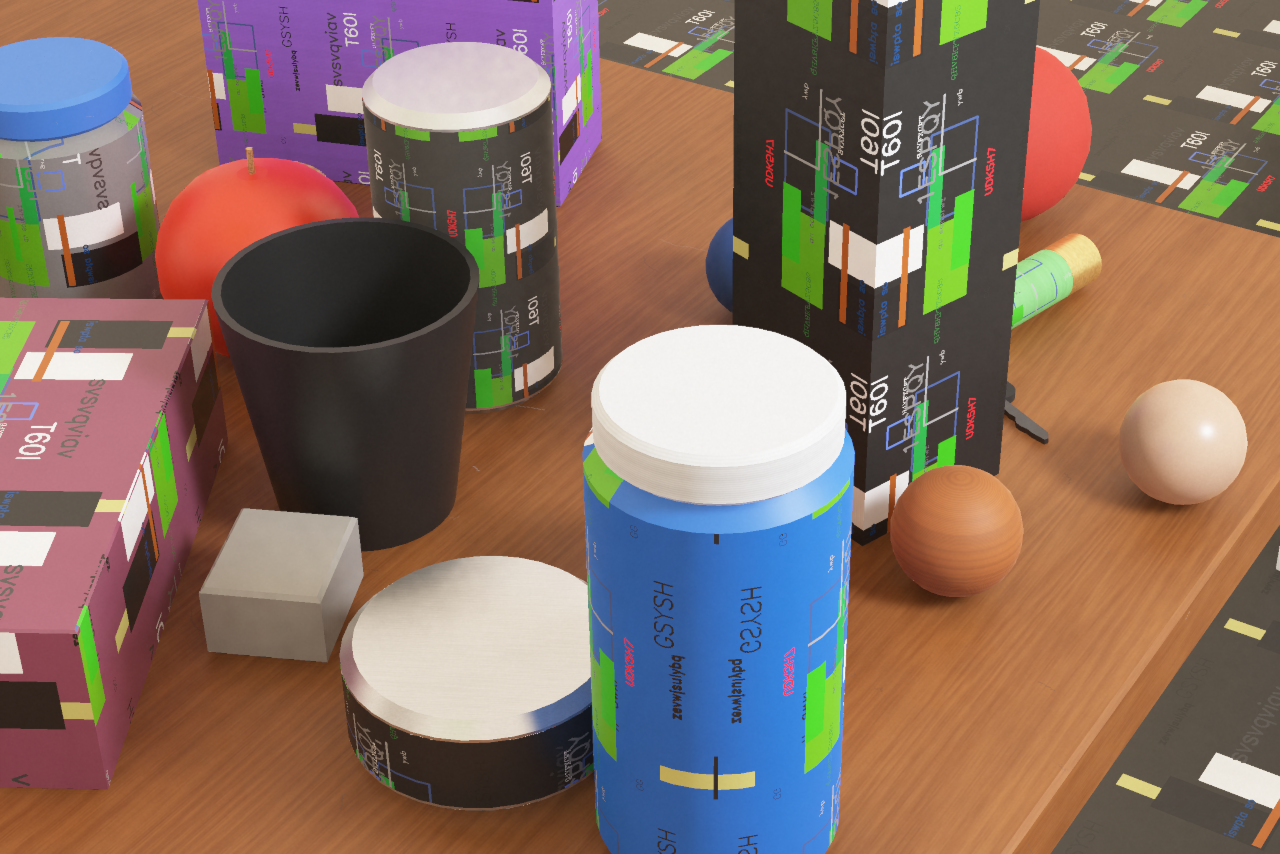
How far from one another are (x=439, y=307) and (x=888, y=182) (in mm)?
173

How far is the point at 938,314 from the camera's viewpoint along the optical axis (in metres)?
0.740

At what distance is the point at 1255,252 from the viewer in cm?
93.1

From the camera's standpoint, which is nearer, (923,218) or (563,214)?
(923,218)

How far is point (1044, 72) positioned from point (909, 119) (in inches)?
9.66

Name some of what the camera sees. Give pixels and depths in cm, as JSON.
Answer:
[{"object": "can", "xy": [479, 192], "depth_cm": 78.7}]

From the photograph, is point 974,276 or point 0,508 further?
point 974,276

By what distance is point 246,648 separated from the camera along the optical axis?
72.5 cm

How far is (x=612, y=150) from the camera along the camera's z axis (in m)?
1.015

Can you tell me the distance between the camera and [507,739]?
25.54 inches

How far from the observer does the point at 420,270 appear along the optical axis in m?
0.784

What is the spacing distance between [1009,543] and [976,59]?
153mm

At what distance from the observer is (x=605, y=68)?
1.085 meters

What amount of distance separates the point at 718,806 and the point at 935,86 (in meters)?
0.229

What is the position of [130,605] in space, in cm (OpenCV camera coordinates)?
(-15.6, 5.5, 69.9)

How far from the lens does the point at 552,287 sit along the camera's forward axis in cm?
83.2

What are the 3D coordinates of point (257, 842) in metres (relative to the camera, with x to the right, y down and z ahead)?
(-0.110, 0.120, 0.659)

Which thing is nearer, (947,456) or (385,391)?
(385,391)
